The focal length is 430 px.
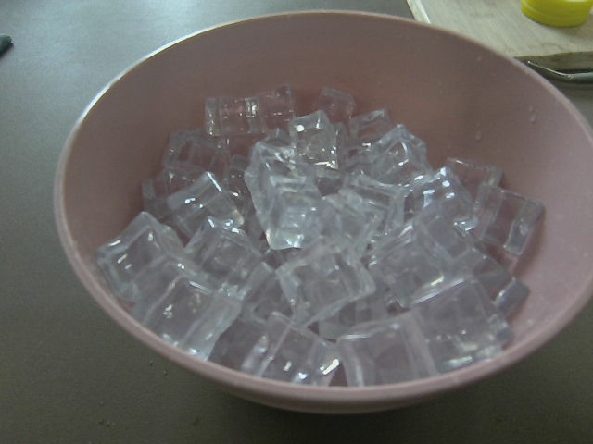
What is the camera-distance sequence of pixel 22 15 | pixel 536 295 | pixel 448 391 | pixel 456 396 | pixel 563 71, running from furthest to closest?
pixel 22 15 → pixel 563 71 → pixel 456 396 → pixel 536 295 → pixel 448 391

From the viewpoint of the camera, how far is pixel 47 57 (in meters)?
0.393

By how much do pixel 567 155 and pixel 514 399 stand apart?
0.112 meters

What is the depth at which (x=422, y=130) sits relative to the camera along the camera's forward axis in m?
0.243

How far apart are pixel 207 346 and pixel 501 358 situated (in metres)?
0.088

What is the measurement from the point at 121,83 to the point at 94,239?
3.08 inches

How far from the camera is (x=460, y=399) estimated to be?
19.9 centimetres

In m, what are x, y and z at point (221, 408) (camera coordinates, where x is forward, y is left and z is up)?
(0.198, 0.035, -0.085)

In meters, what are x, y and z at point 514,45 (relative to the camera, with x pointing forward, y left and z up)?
(0.362, -0.183, 0.151)

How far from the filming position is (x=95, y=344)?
0.718ft

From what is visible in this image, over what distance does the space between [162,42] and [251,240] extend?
305 mm

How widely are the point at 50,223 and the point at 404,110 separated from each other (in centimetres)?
22.6

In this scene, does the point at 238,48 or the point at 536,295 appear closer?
the point at 536,295

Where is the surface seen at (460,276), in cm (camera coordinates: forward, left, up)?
(15.9, -6.0, -1.9)

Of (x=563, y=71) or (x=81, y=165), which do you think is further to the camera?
(x=563, y=71)

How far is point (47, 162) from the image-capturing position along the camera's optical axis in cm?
30.4

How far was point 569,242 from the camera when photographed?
16.2 cm

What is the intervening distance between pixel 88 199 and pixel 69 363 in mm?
98

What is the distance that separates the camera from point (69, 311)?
0.231 meters

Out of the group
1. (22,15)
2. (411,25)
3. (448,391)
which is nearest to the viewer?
(448,391)

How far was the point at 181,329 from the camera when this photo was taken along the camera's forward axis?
14.3 cm

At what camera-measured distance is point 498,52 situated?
0.208 metres

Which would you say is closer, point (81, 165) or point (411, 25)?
point (81, 165)
